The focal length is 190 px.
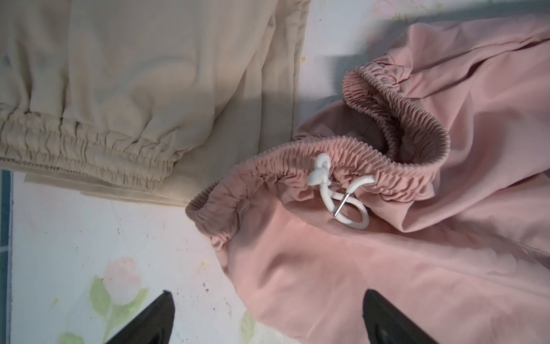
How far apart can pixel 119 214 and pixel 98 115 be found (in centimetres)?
9.4

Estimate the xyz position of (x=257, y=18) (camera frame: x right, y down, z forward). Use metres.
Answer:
(-0.010, -0.145, 0.178)

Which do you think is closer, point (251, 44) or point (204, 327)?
point (251, 44)

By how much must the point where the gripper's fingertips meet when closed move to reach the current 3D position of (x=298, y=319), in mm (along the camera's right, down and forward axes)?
(30, 66, 88)

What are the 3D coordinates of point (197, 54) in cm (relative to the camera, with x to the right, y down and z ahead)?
(-6.1, -10.7, 16.6)

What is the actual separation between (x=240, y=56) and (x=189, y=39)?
0.146 feet

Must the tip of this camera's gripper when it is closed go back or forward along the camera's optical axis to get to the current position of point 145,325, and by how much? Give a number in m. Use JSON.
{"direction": "back", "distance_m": 0.022}

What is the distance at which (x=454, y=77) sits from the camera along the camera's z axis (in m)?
0.19

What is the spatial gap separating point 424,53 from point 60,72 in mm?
325

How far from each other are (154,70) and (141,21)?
0.117 feet

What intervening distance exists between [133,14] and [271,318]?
0.27m

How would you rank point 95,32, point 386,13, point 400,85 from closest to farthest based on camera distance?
point 95,32 < point 400,85 < point 386,13

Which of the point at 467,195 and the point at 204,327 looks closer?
the point at 467,195

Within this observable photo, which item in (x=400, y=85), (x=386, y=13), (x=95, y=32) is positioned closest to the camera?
(x=95, y=32)

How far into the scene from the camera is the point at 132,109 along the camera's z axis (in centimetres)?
16.1

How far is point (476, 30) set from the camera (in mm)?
187

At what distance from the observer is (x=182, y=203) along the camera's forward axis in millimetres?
201

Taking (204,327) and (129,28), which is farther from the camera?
(204,327)

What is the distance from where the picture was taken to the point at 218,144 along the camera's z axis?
0.20 m

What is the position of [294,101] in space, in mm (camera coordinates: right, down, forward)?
(30, -87, 214)

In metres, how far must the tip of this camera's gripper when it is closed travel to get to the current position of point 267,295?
0.09

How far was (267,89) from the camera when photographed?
21.1 cm

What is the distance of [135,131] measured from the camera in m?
0.16

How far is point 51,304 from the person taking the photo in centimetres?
19.7

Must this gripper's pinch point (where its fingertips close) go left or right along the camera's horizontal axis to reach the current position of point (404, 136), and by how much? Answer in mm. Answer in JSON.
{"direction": "right", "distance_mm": 117}

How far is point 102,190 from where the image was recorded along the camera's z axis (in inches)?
7.08

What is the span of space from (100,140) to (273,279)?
18.3 centimetres
